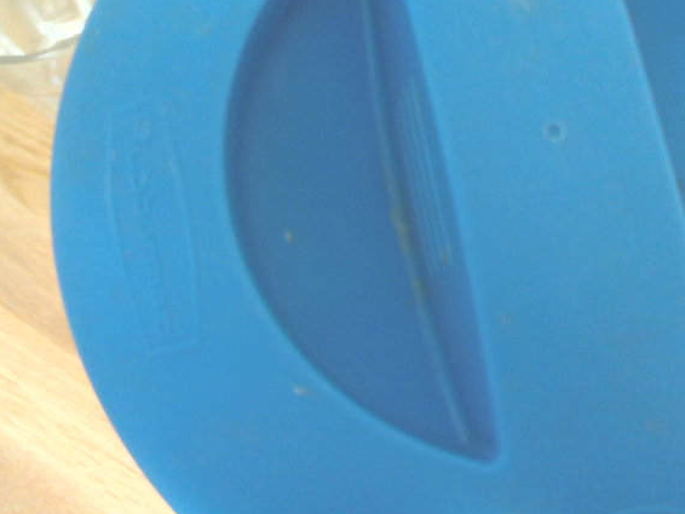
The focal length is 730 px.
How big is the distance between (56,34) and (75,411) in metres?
0.204

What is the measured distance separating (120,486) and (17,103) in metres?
0.212

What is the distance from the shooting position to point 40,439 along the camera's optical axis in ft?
1.249

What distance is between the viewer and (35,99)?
397 millimetres

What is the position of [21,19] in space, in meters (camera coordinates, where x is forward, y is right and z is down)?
(0.396, -0.174, -0.128)

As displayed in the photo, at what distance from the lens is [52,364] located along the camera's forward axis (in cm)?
38.5

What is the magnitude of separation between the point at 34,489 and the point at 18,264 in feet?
0.383

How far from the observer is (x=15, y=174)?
0.393m

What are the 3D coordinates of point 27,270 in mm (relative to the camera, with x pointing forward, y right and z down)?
(388, -167, 7)

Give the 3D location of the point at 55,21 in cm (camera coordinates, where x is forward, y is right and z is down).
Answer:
(40.1, -15.7, -12.9)

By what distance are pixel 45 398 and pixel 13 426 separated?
20 millimetres

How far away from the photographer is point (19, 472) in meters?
0.378

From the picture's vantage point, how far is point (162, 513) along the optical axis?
385 millimetres

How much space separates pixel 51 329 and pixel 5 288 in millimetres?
32

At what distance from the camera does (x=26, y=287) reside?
0.387 meters

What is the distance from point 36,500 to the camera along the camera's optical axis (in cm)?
37.8

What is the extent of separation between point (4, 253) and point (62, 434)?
10.0 centimetres

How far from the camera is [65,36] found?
0.400m
